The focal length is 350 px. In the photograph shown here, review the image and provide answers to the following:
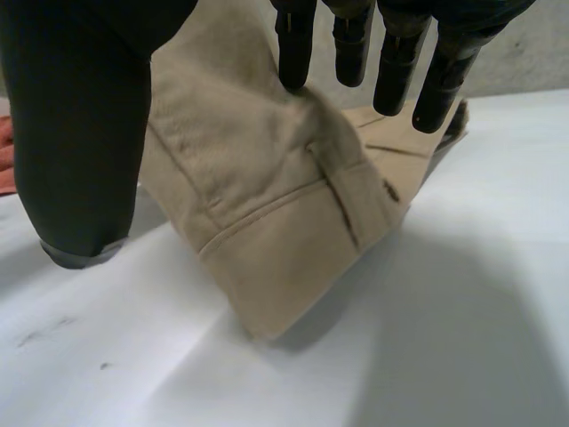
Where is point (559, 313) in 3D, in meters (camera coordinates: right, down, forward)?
(0.107, 0.040, 0.134)

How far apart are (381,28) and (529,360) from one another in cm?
66.8

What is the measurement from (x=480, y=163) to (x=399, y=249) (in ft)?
0.494

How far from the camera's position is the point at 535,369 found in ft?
0.380

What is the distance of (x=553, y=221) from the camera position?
191 millimetres

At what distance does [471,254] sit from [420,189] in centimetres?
9.1

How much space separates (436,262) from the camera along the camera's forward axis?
17.7 centimetres

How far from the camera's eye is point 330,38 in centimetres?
69.6

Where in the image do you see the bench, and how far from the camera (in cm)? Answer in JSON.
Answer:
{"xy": [444, 311], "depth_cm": 14.6}

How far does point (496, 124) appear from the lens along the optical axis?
400mm

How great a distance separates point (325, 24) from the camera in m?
0.688

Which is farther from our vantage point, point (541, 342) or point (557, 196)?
point (557, 196)

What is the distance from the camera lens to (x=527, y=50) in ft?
1.862

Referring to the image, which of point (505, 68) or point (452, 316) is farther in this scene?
point (505, 68)

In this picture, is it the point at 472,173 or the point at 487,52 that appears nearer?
the point at 472,173

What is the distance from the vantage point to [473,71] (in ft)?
2.007

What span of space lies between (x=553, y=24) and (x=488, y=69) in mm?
99

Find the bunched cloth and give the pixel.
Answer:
[268,205]

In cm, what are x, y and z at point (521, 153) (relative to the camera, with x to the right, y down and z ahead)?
(20.5, -4.9, 29.6)
